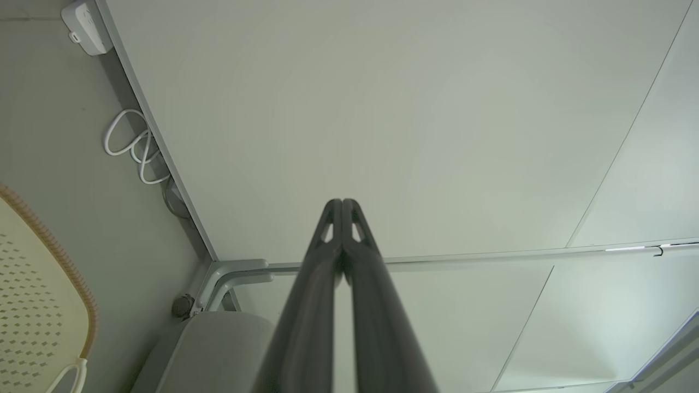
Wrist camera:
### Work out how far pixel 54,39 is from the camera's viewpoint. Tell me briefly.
About 465 millimetres.

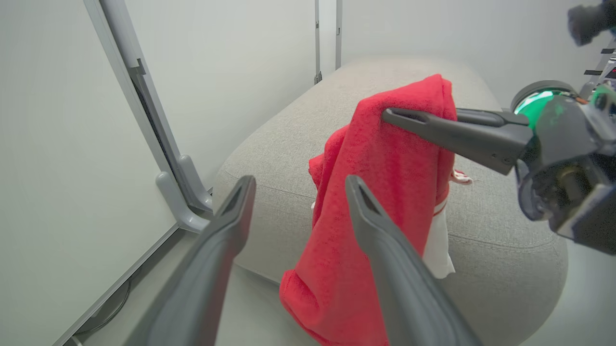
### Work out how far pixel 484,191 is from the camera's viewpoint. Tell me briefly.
About 303 millimetres.

